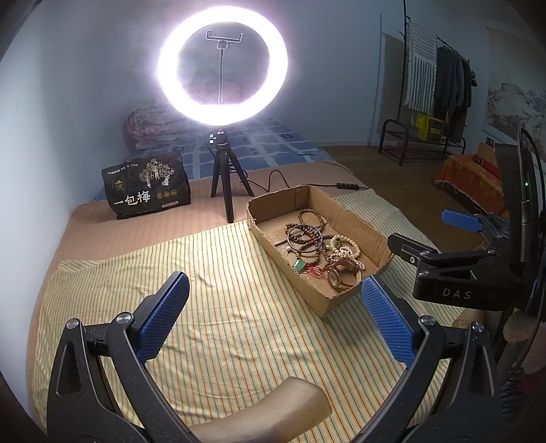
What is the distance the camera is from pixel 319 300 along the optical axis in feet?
0.871

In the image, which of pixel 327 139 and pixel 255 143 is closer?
pixel 255 143

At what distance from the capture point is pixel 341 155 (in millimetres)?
1794

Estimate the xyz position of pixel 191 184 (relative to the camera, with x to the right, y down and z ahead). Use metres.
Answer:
(-0.255, -0.095, 0.623)

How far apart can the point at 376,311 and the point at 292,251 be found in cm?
30.9

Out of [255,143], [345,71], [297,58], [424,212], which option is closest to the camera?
[255,143]

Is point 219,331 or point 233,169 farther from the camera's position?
point 233,169

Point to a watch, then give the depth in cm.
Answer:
(336, 276), 31.2 cm

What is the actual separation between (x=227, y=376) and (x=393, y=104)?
2610mm

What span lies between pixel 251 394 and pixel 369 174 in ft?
5.237

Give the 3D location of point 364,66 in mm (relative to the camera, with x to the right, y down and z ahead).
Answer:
(900, -1463, 1549)

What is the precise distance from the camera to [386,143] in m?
2.089

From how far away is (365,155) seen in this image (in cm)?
183.6

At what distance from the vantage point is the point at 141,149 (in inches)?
40.04

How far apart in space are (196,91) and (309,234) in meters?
0.388

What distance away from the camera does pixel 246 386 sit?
0.202m

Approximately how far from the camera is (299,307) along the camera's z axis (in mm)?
304

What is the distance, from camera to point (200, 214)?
50.3 centimetres
